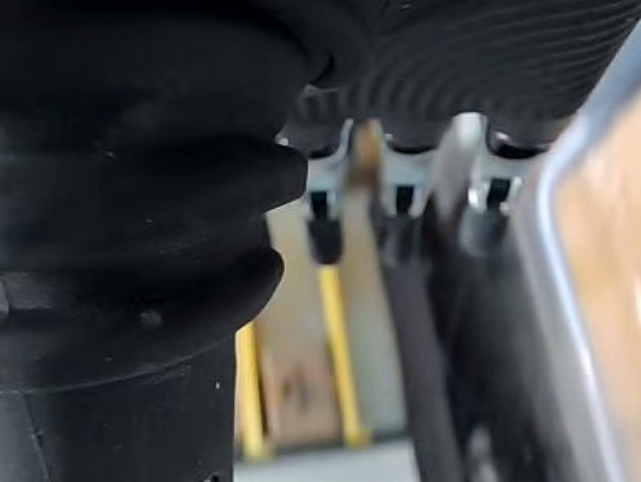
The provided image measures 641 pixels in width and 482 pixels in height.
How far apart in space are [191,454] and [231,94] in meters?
0.051

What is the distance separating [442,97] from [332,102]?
0.020m

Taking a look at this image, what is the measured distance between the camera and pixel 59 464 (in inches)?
2.51

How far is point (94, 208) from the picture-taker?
0.051 meters

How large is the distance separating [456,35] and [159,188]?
0.161ft

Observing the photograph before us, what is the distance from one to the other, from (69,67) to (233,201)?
0.021 m

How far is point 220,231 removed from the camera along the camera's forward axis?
63mm

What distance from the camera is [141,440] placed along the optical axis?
6.7cm

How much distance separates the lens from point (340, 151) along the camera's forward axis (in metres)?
0.129

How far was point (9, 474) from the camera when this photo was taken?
2.52 inches

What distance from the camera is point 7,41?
0.043 metres

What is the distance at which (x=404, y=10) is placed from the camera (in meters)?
0.071

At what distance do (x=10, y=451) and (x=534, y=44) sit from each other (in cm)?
9.3

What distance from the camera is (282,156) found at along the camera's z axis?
0.068m

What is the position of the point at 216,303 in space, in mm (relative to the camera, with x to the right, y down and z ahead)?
(-13, 8, 63)

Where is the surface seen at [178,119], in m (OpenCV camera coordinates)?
(-0.015, -0.012, 0.055)

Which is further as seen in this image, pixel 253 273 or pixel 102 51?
pixel 253 273

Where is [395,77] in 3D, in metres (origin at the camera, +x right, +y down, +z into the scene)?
(0.012, -0.026, 0.087)
